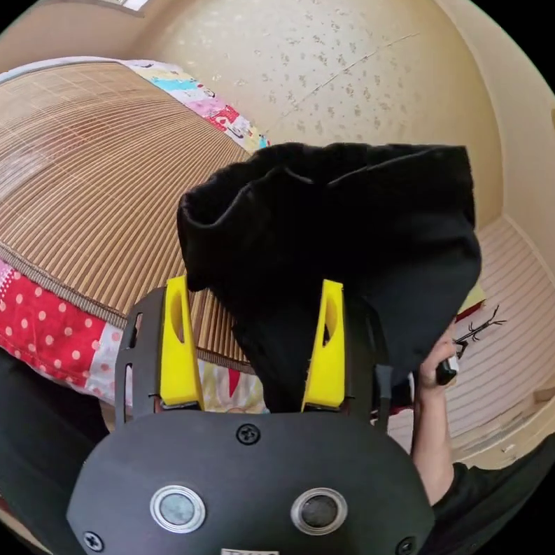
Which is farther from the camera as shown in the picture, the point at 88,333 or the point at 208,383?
the point at 208,383

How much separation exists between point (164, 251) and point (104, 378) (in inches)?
7.42

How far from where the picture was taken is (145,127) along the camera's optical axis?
0.357 m

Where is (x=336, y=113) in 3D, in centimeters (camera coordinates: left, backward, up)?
(-50.3, -121.4, 128.5)

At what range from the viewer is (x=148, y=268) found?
0.738 feet

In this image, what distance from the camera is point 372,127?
4.213ft

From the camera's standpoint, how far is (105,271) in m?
0.173

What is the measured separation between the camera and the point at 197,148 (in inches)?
19.85

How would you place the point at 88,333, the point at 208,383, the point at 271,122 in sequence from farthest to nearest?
the point at 271,122, the point at 208,383, the point at 88,333

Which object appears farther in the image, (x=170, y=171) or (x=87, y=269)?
(x=170, y=171)

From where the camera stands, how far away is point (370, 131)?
1.316 meters

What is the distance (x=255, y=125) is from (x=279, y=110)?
8.73 inches

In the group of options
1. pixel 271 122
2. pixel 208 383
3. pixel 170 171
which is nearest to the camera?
pixel 208 383

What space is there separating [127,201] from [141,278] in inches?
5.45

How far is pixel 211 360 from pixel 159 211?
0.253 metres

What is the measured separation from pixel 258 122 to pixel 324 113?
522 mm

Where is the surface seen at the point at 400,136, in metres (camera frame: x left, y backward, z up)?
(-1.133, -1.321, 1.240)

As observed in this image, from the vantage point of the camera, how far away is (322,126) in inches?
51.16

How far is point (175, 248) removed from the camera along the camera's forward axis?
27.8cm

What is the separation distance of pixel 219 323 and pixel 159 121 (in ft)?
2.067

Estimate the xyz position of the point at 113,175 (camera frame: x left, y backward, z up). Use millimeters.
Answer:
(272, -233, 177)

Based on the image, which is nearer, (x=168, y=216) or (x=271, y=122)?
(x=168, y=216)

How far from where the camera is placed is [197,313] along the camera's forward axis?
0.258m
